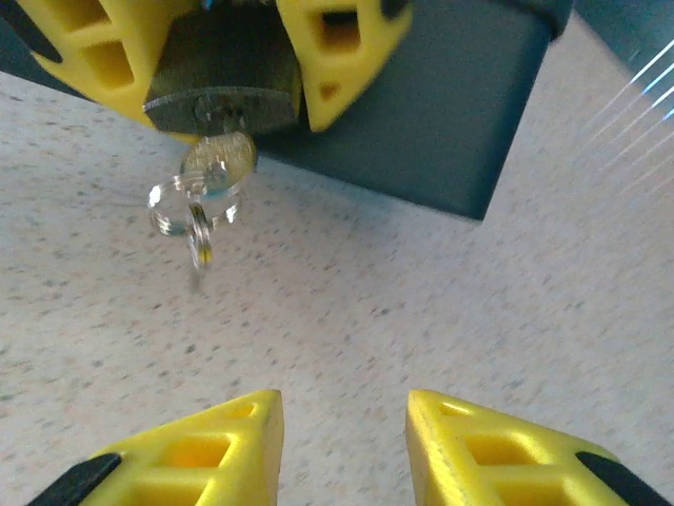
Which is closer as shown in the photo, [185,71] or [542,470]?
[542,470]

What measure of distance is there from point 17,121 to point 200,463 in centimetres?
25.3

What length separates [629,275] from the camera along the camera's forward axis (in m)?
0.301

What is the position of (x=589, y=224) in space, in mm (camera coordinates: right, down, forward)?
(194, -26, 317)

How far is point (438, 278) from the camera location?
0.256 metres

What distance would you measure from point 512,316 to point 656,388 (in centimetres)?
10.4

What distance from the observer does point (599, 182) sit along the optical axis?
346 mm

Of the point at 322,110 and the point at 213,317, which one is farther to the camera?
the point at 213,317

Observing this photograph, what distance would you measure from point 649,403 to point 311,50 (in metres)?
0.291

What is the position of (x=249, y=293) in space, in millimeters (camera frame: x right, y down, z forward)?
(-48, 19, 220)

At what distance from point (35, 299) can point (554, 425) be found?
27.6cm

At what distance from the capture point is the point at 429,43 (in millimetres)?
112

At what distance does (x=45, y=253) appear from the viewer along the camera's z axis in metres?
0.202

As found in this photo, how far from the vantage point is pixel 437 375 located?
22.5 centimetres

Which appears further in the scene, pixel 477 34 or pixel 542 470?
pixel 477 34

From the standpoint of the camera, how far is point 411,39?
11.2cm

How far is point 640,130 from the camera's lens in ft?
1.326
